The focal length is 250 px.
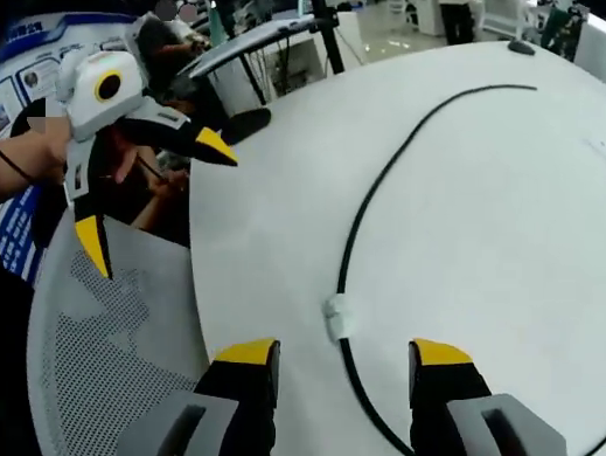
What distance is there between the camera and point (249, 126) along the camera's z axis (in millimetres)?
394

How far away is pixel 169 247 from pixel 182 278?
44 mm

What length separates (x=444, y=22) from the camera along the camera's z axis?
2048 mm

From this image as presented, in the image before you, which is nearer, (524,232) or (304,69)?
(524,232)

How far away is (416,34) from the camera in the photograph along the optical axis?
2835 millimetres

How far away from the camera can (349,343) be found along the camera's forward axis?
0.167 meters

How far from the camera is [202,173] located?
0.384m

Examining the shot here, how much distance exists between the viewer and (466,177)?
0.696ft

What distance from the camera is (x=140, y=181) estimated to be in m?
0.628

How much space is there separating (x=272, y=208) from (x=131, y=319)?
198 millimetres

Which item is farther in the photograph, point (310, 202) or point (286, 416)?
point (310, 202)

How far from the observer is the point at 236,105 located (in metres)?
1.498

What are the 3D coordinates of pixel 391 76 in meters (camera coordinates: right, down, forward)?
(0.166, -0.299, 0.396)

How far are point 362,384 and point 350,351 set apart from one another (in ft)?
0.087

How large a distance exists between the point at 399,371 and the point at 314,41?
2.065 m

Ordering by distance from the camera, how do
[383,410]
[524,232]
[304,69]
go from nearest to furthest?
[383,410]
[524,232]
[304,69]

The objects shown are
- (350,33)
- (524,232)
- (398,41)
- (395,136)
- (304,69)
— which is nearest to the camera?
(524,232)

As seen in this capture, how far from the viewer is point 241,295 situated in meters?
0.223

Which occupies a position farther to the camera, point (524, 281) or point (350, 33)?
point (350, 33)

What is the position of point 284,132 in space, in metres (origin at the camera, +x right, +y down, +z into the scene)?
(-0.032, -0.149, 0.369)

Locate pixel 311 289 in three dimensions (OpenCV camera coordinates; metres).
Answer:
(0.006, 0.051, 0.203)

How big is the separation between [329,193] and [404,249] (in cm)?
10.2

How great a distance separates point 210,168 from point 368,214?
10.93 inches
